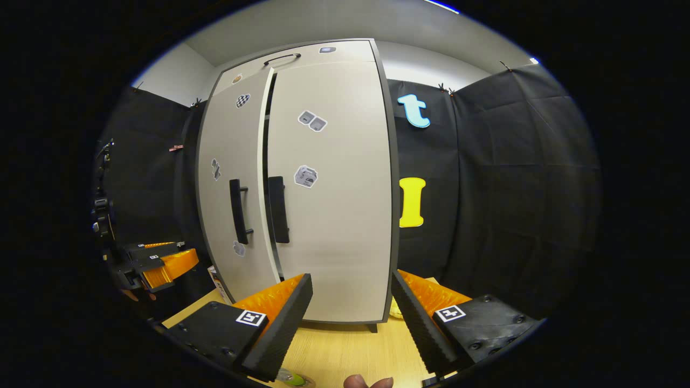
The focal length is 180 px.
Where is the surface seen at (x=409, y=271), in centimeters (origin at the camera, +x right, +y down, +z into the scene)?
(45.3, 59.0, 107.4)

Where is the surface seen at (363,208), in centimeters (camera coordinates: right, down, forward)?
(3.2, 2.1, 31.4)

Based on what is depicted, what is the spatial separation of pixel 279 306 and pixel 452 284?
4.599 ft

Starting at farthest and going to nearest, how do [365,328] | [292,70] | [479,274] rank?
[479,274], [365,328], [292,70]

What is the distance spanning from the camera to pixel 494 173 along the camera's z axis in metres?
0.708

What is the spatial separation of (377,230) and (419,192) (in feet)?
2.645

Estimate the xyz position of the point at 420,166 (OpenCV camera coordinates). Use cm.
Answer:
(46.8, -22.4, 99.5)

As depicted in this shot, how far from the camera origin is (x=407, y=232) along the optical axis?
3.394 feet

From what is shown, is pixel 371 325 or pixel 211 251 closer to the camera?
pixel 211 251

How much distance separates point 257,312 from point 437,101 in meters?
1.465

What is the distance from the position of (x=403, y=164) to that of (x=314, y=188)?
2.699 feet

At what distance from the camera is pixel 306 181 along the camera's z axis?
0.300m

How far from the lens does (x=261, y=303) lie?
85mm

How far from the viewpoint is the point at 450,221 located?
1.040 m

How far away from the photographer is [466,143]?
911 mm

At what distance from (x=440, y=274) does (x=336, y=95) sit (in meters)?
1.437

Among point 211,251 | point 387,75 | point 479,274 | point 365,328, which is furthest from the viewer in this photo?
point 387,75

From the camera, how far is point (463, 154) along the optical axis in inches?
37.16

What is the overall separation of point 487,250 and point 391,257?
2.898 feet

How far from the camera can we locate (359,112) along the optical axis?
289mm

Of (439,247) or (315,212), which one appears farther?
(439,247)

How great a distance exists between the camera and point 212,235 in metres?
0.342

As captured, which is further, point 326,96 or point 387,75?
point 387,75
